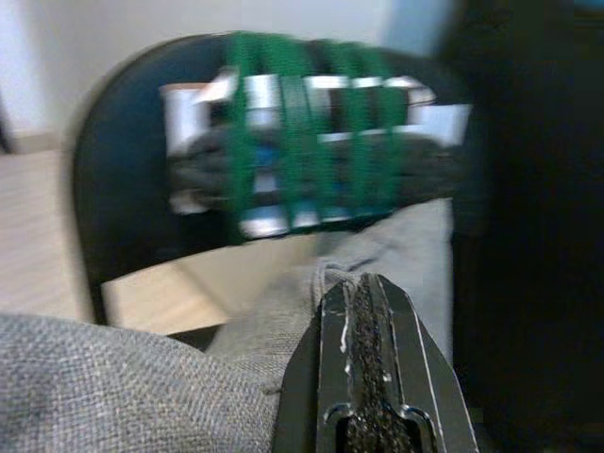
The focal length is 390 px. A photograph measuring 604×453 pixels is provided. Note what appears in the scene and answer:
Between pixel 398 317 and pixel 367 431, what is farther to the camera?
pixel 398 317

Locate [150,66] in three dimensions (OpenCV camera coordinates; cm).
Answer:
(-11.6, -12.0, 28.6)

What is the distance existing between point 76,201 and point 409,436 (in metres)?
0.303

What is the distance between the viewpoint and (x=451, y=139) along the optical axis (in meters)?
0.384

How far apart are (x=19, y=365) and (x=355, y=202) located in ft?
0.961

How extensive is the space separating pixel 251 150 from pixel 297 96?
0.186ft

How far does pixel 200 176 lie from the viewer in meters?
0.291

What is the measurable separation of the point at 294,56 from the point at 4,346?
29.1 cm

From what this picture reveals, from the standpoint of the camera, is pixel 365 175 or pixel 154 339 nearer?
pixel 154 339

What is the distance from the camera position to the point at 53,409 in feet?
0.206

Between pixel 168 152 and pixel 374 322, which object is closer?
pixel 374 322

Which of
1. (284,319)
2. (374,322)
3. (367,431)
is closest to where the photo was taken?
(367,431)

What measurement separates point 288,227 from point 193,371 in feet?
0.813

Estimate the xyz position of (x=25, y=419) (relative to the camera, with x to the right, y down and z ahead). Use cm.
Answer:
(-4.5, 3.1, 6.2)

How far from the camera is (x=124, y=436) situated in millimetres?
62

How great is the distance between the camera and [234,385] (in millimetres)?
80

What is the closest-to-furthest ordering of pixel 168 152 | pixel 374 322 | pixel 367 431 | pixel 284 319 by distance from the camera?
1. pixel 367 431
2. pixel 374 322
3. pixel 284 319
4. pixel 168 152

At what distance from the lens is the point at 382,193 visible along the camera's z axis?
1.138ft

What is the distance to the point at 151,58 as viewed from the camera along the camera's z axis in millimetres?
287

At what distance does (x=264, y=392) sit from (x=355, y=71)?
0.295 m

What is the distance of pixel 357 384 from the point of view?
0.070 metres

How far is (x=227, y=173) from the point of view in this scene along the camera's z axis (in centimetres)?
29.1

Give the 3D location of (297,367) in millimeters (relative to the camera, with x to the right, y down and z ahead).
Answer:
(-2, 27, 74)
